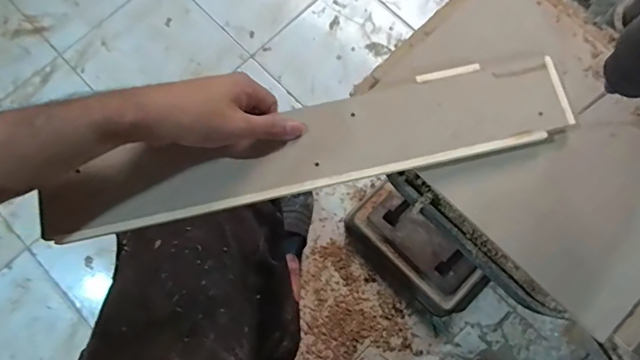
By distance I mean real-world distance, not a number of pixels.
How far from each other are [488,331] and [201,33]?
861mm

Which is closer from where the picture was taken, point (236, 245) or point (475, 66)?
point (475, 66)

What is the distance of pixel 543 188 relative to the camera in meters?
0.403

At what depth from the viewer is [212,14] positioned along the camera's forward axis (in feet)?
3.462

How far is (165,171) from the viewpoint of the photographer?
1.279ft

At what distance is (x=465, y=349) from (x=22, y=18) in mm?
1178

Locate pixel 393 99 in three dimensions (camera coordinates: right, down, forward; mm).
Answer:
(64, -70, 408)

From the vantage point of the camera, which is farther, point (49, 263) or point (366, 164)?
point (49, 263)

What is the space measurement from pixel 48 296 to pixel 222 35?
0.643 meters

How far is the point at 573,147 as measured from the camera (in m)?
0.410

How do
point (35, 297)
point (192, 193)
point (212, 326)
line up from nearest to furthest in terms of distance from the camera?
1. point (192, 193)
2. point (212, 326)
3. point (35, 297)

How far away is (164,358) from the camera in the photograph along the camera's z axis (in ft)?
1.536

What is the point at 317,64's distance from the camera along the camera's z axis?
1.035m

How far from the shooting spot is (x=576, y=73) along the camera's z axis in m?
0.430

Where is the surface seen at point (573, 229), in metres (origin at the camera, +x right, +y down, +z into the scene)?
(0.211, 0.042, 0.390)

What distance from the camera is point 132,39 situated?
1056 millimetres

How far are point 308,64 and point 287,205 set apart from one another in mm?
343

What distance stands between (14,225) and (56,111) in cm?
78.0

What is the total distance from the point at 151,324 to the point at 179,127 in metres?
0.236

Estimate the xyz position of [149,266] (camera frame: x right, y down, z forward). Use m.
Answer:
(-0.178, 0.091, 0.489)

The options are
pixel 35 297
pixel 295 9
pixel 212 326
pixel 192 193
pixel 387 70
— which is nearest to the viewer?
pixel 192 193

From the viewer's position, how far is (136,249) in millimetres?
508

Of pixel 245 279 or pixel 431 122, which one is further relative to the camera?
pixel 245 279
